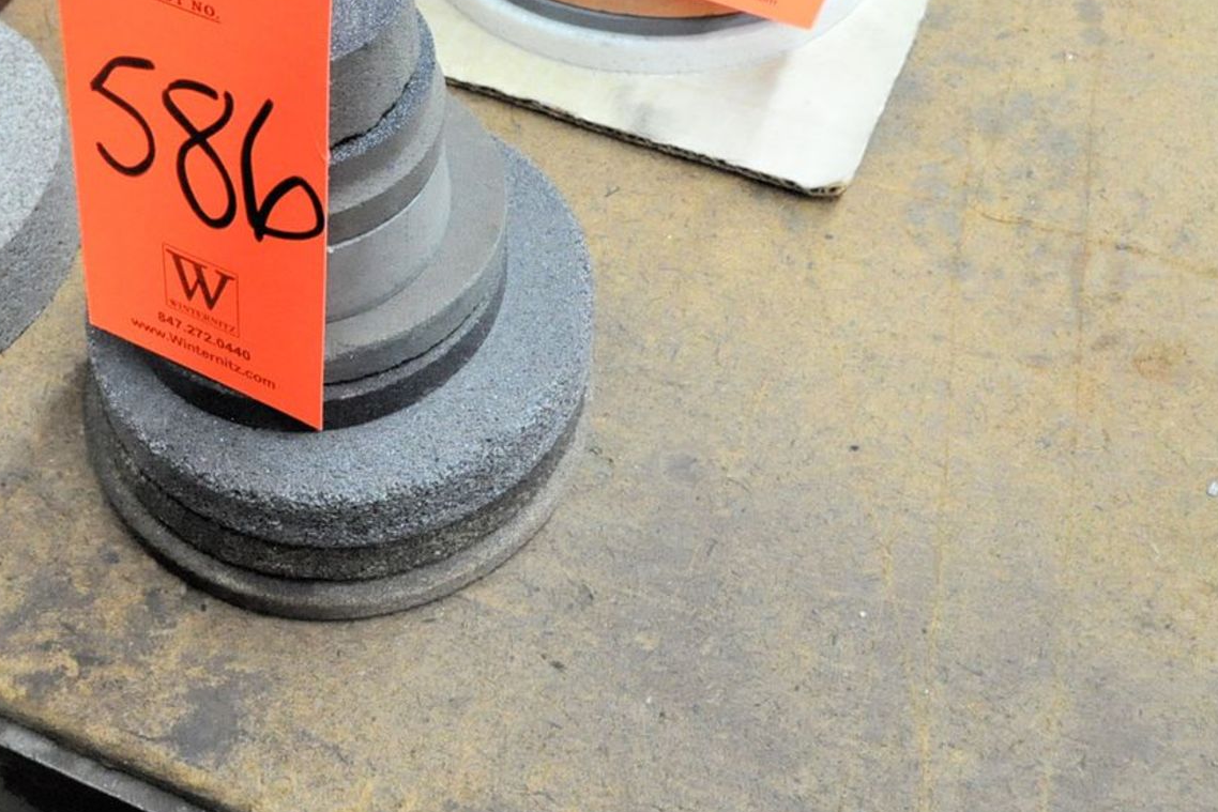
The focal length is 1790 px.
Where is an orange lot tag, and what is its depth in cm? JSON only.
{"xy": [198, 127], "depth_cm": 49.8}
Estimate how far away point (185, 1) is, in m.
0.47
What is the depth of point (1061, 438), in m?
0.64
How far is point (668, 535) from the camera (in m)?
0.62
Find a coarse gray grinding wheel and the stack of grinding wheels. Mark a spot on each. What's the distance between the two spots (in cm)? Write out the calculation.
Coarse gray grinding wheel: at (334, 590), depth ≈ 60.5 cm
Stack of grinding wheels: at (394, 339), depth ≈ 56.9 cm
Difference in the image plane ≈ 9.1 cm
Depth difference = 60.5 - 56.9 = 3.6 cm
Distance = √(difference in the image plane² + depth difference²) = √(9.1² + 3.6²) = 9.8 cm
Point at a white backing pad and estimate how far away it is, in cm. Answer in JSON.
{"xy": [727, 85], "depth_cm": 75.3}
